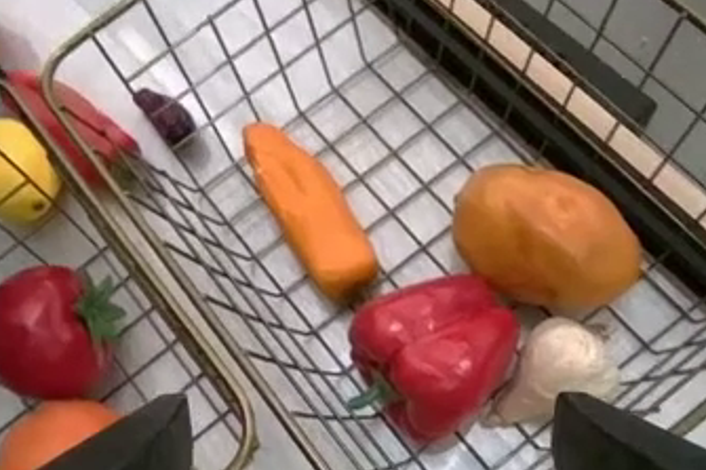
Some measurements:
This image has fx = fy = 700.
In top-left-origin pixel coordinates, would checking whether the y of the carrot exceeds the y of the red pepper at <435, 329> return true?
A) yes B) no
B) no
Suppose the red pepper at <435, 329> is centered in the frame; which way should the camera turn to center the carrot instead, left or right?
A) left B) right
A) left
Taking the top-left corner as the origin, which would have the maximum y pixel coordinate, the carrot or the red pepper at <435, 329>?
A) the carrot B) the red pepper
B) the red pepper
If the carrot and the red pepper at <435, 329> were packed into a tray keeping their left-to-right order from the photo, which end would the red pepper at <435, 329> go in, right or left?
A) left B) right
B) right
